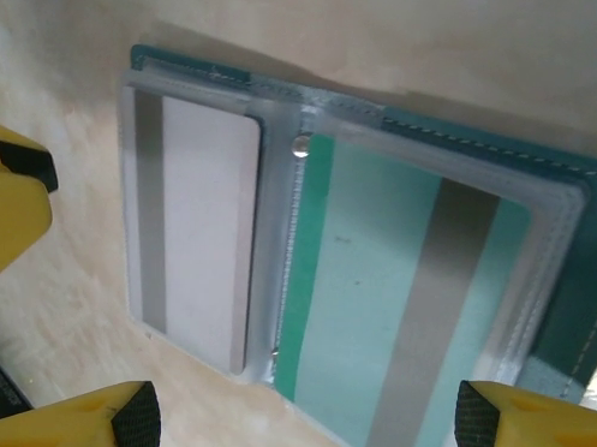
Comparing the surface at column 340, row 90 with the surface at column 513, row 139, the nearer to the camera is the surface at column 513, row 139.
The distance from the camera to the teal card at pixel column 401, row 293 is 111mm.
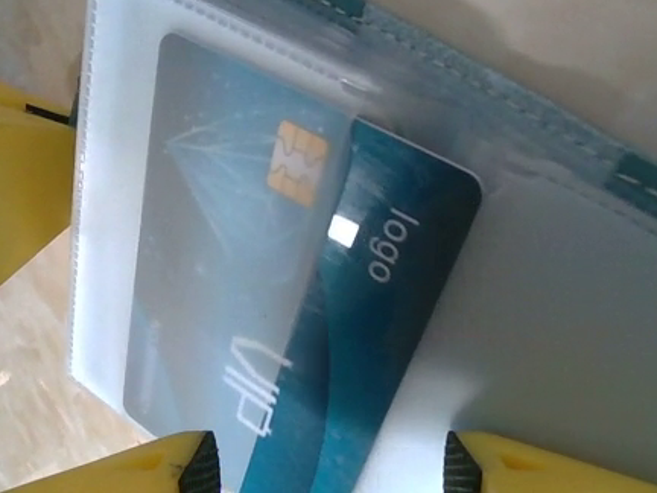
Comparing the surface at column 245, row 298 with the surface at column 654, row 460, the nearer to the camera is the surface at column 654, row 460.
The distance from the camera to the dark teal credit card at pixel column 344, row 321 is 93mm.
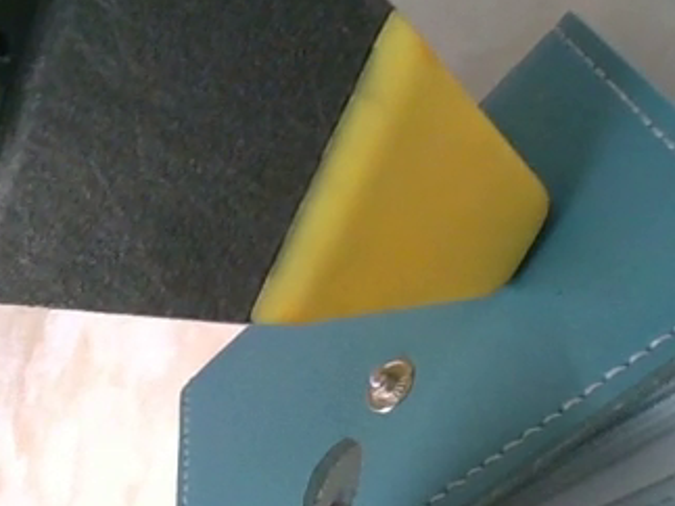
The distance from the camera to the surface at column 249, row 180 is 85mm.
